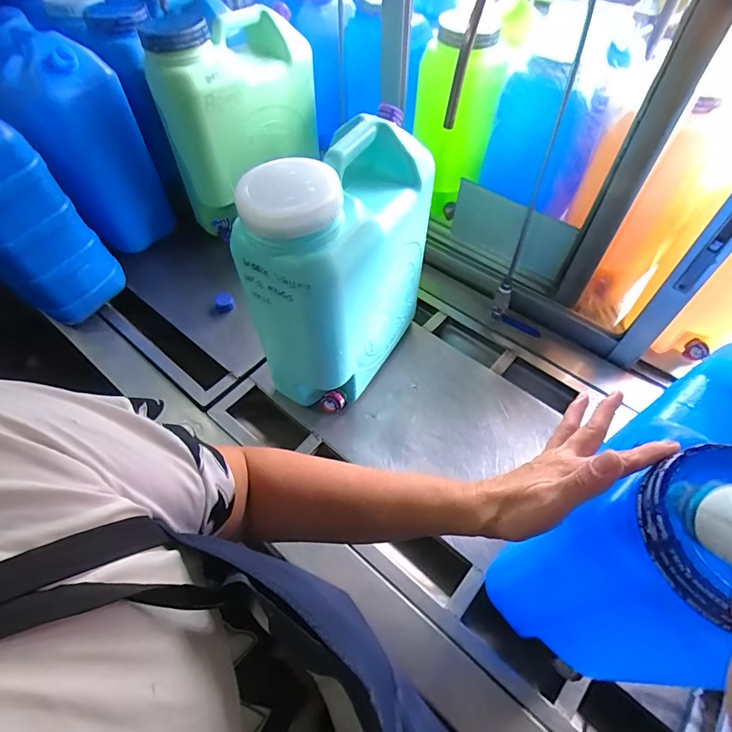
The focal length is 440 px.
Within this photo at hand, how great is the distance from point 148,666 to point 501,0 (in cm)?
139.0

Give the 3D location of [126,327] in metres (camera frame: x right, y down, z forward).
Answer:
(-0.518, -0.084, 0.940)

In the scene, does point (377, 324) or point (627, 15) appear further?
point (627, 15)

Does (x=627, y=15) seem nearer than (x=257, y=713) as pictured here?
No

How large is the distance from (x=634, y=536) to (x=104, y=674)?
0.335 metres

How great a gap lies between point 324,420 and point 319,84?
33.40 inches

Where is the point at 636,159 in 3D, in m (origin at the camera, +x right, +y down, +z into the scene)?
(0.427, -0.326, 0.687)

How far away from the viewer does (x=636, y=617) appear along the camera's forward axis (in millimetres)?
354

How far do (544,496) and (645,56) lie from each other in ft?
3.289

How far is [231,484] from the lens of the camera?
0.317 meters

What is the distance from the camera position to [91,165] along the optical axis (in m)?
0.993

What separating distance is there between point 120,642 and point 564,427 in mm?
346

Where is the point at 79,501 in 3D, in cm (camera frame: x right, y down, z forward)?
(-12.2, 5.8, 18.6)

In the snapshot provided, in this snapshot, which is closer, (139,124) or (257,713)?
(257,713)

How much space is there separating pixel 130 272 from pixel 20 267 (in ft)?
1.069

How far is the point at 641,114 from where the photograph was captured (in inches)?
25.47

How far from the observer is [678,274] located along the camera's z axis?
719mm

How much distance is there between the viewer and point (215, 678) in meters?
0.186

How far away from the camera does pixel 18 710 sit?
0.131 m

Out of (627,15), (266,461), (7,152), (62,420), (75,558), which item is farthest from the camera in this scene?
(627,15)

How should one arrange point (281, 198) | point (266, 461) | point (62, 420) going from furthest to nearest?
1. point (281, 198)
2. point (266, 461)
3. point (62, 420)

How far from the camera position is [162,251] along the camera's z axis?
1.112 m

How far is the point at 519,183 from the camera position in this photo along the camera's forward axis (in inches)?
37.25
